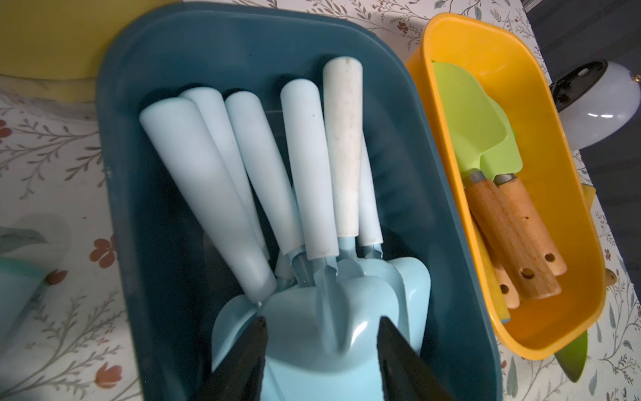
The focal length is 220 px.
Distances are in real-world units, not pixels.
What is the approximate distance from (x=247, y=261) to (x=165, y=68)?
9.5 centimetres

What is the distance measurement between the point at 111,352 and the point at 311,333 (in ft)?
0.353

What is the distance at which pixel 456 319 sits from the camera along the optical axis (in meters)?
0.141

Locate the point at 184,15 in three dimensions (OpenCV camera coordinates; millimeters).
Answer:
(-60, -77, 99)

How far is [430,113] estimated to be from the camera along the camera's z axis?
0.157m

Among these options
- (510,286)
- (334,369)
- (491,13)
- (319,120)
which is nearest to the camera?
(334,369)

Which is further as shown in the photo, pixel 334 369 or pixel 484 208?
pixel 484 208

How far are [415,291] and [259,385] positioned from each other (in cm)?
10.3

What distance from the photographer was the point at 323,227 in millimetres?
120

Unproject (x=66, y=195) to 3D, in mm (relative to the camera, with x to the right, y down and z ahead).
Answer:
(-139, -3, 123)

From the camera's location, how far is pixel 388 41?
24.4 centimetres

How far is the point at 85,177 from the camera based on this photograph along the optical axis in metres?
0.128

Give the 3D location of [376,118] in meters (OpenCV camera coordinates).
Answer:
(0.043, -0.058, 0.170)

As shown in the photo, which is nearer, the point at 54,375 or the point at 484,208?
the point at 54,375

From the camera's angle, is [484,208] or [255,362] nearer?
[255,362]

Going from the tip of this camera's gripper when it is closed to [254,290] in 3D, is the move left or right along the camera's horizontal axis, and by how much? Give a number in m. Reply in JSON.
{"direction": "left", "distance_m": 0.034}

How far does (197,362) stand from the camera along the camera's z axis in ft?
0.378

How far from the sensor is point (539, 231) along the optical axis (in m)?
0.185

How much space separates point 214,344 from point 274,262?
0.049m

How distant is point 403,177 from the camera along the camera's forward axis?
0.162m

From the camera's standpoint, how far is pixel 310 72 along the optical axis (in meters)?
0.148

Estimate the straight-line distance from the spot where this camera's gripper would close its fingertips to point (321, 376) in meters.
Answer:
0.030

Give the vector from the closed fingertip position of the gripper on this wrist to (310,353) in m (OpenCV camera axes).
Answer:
(-0.004, 0.018, 0.012)

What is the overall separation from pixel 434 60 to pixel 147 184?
24.9cm

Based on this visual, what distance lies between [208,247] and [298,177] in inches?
2.86

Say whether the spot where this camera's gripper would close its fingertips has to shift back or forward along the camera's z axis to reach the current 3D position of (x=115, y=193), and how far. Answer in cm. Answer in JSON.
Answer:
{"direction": "back", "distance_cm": 1.7}

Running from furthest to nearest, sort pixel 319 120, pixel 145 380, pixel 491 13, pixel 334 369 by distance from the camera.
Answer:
pixel 491 13 > pixel 319 120 > pixel 334 369 > pixel 145 380
